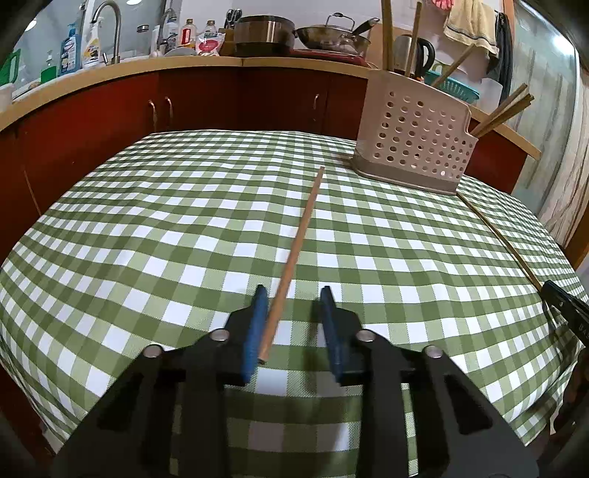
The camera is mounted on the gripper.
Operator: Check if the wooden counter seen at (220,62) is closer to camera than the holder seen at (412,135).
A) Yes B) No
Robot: B)
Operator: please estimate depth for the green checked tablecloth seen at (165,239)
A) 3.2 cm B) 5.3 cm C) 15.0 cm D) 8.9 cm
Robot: C)
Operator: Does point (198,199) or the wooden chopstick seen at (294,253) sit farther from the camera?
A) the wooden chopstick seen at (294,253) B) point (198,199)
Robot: B)
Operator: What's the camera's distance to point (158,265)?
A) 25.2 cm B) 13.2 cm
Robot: B)
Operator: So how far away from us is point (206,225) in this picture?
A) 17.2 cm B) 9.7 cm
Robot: A)
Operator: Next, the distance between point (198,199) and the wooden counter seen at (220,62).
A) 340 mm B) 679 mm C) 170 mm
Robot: B)
